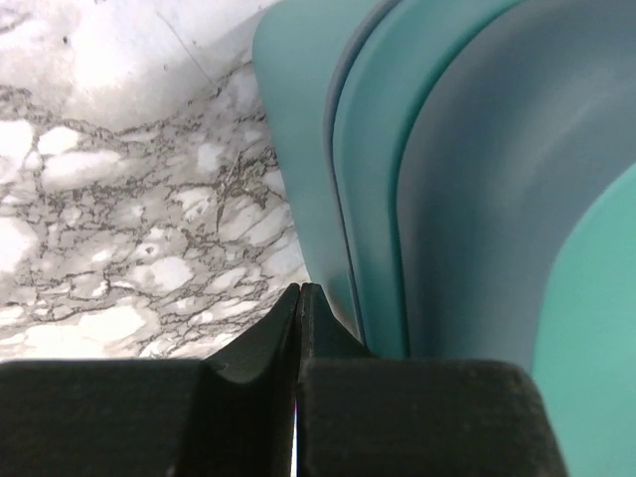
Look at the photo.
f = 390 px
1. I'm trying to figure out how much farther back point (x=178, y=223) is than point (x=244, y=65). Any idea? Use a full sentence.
Seen from the camera, point (x=178, y=223) lies further off than point (x=244, y=65) by about 3 cm.
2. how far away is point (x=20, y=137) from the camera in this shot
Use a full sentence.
In this image, the depth of point (x=20, y=137) is roughly 16 cm.
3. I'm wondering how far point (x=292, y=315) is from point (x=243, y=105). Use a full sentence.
The actual distance between point (x=243, y=105) and point (x=292, y=315) is close to 11 cm.
